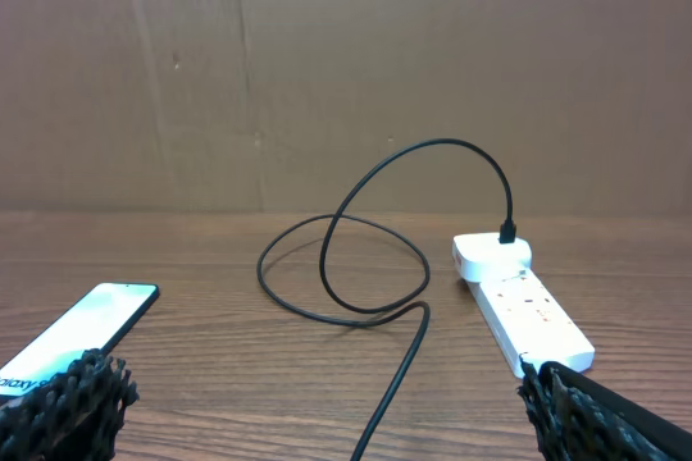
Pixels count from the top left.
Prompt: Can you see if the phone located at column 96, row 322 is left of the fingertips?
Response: Yes.

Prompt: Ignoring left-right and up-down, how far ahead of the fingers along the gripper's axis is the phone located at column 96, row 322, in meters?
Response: 0.250m.

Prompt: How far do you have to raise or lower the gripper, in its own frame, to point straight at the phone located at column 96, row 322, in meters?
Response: 0.175m down.

